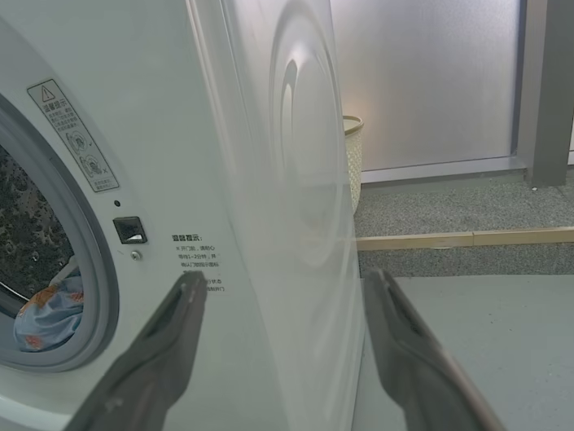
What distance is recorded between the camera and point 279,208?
34.0cm

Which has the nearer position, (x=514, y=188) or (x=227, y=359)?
(x=227, y=359)

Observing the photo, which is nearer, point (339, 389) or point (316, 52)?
point (316, 52)

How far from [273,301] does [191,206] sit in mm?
104

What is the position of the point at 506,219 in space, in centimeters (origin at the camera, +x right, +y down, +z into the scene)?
(52.6, 1.0, 96.3)

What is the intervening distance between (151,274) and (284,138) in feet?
0.533

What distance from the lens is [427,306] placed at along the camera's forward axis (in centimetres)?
91.0

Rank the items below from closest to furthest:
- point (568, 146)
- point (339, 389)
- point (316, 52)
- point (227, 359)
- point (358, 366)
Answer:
point (227, 359)
point (316, 52)
point (339, 389)
point (358, 366)
point (568, 146)

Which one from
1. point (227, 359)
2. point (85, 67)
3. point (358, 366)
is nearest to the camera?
point (85, 67)

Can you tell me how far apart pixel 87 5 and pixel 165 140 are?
8.5 cm

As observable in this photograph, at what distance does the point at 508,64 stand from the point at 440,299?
26.15 inches

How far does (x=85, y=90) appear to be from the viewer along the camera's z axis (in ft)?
0.819

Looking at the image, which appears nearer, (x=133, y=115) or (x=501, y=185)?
(x=133, y=115)

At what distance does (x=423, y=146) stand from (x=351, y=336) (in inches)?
29.55

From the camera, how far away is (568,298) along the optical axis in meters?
0.853

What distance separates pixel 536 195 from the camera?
1.036m

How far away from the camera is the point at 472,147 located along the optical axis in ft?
3.920

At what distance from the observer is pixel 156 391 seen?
0.076 m

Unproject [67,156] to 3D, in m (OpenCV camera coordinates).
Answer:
(-0.162, -0.044, 0.296)

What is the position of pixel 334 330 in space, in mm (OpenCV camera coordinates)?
(63, 156, 544)

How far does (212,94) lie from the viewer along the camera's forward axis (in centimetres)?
23.6

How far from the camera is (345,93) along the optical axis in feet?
3.958

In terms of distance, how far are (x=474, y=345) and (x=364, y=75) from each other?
0.783 metres
